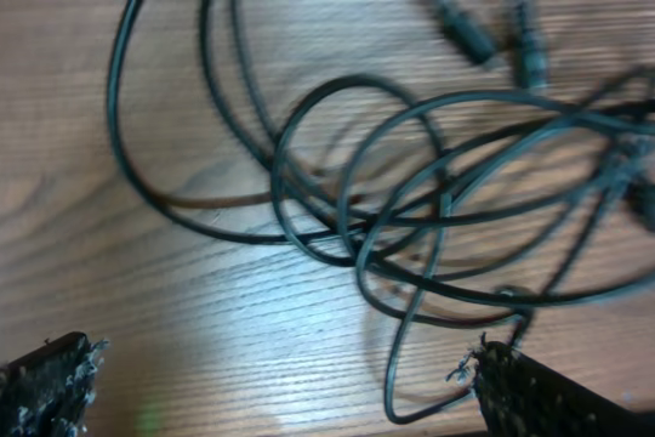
### How should I move, left or right, to get my gripper in line with the small plug at [465, 32]?
right

### Would a 7 cm advance of the TCP along its approach vector fall short of the small plug at [465, 32]?
yes

### vertical gripper-frame offset to the small plug at [465, 32]?
up by 7.0 cm

